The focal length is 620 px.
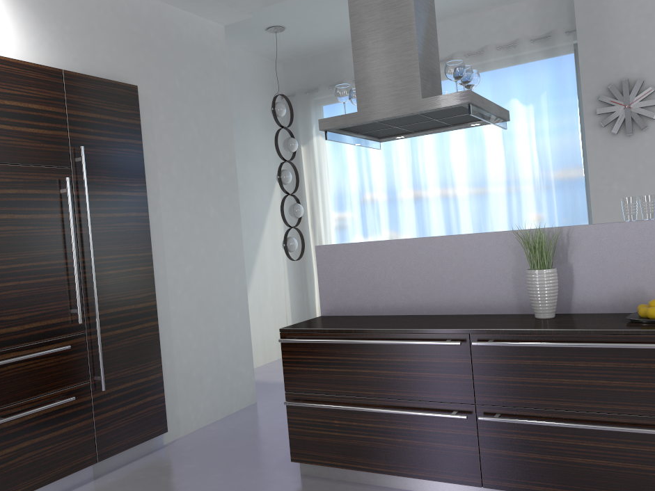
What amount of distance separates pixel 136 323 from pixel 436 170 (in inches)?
145

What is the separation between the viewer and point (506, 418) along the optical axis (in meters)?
2.86

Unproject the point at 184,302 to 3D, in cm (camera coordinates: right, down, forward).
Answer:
(-106, 42, 457)

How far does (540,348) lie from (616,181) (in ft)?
11.3

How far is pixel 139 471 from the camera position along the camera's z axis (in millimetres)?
3826

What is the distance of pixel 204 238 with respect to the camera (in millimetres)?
4799

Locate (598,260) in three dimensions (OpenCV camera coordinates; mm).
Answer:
(1353, 74, 3100)

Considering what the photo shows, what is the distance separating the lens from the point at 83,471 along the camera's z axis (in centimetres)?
371

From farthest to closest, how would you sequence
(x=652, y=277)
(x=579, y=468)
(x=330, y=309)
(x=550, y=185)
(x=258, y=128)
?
(x=258, y=128) > (x=550, y=185) > (x=330, y=309) > (x=652, y=277) > (x=579, y=468)

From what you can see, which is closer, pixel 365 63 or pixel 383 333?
pixel 383 333

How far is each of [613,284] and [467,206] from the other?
11.0 ft

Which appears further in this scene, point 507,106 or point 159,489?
point 507,106

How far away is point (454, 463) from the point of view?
9.96 ft

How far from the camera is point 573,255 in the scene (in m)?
3.16

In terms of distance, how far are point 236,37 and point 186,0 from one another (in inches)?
73.8

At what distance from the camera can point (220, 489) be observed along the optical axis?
11.3 feet

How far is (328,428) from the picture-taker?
133 inches

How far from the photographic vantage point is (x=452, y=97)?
3.49 metres

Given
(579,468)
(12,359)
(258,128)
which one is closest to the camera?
(579,468)

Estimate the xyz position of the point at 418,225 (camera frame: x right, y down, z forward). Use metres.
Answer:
(0.98, -0.21, 6.66)

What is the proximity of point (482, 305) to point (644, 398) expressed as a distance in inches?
38.6

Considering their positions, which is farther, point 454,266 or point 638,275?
point 454,266

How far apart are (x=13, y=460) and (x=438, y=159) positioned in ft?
15.6
